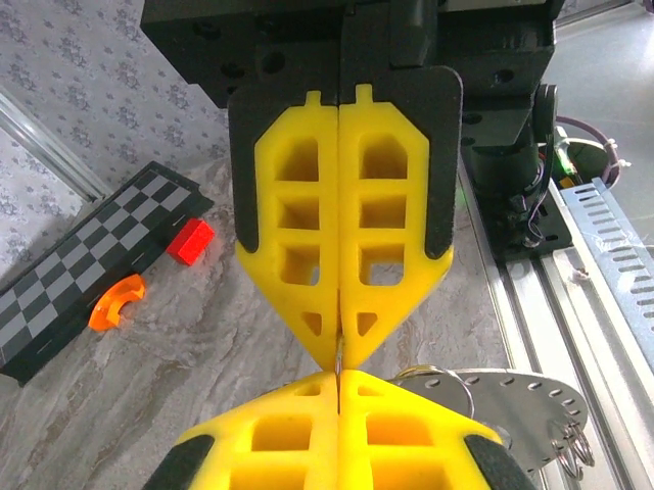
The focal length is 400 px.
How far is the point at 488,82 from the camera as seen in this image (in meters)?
0.11

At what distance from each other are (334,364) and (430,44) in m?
0.07

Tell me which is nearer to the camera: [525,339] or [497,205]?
[525,339]

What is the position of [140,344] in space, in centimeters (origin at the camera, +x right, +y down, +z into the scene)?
(-23.5, 12.1, 48.9)

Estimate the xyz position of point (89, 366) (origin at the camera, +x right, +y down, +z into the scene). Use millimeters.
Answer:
(-304, 152, 497)

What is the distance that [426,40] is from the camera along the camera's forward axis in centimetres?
8.3

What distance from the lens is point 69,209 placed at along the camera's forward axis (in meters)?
0.82

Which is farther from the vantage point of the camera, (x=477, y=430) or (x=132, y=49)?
(x=132, y=49)

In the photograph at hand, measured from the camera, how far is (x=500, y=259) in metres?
0.38

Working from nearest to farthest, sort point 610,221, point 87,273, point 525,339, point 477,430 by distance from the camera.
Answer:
point 477,430 → point 525,339 → point 610,221 → point 87,273

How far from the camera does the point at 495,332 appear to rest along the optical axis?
0.34 meters

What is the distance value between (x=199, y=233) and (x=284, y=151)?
49.1cm

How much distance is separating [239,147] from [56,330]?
0.57 meters

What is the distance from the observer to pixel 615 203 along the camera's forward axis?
1.227ft

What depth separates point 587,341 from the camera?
0.31m

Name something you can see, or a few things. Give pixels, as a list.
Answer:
- wire ring (441, 379)
- flat holed metal plate (526, 399)

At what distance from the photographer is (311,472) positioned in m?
0.06

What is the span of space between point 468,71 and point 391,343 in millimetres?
295
